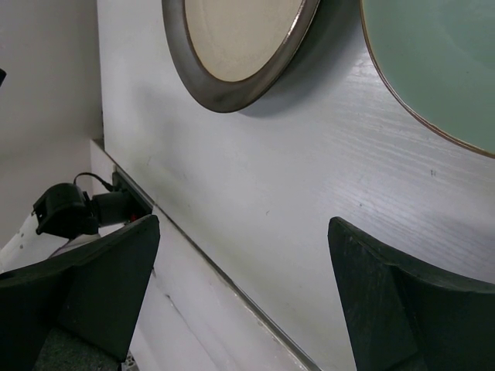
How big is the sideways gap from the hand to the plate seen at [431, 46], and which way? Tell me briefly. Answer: Laterally, the plate seen at [431, 46] lies away from the gripper tips by 9.6 cm right.
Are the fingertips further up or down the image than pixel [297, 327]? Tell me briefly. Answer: In the image, the fingertips appear further up.
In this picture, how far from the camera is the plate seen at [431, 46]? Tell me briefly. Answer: Seen from the camera, the plate seen at [431, 46] lies at a depth of 15.4 cm.
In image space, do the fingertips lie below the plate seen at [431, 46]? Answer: Yes.
